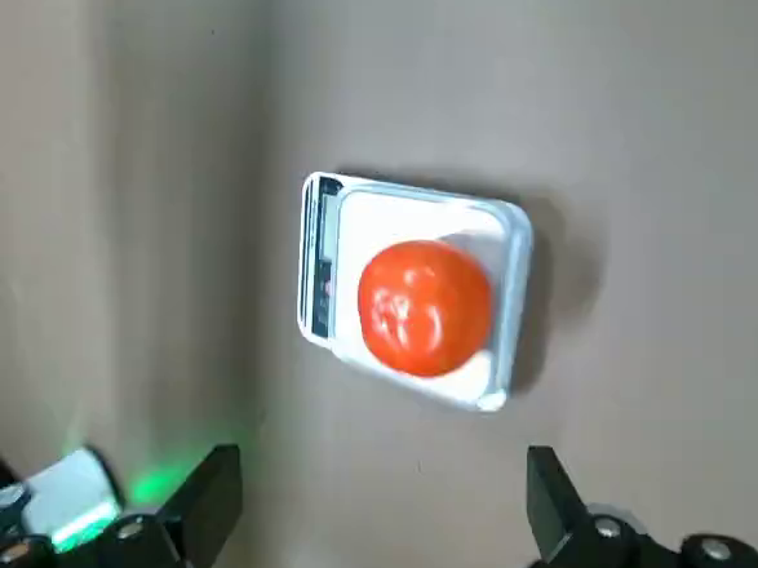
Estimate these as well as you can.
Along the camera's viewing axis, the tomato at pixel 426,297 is 28.0 cm out.
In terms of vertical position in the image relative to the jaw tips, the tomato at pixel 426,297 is further up.
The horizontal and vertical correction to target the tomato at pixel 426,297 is 1.5 cm to the right and 2.9 cm up.
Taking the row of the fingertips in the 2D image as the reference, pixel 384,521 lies below it.
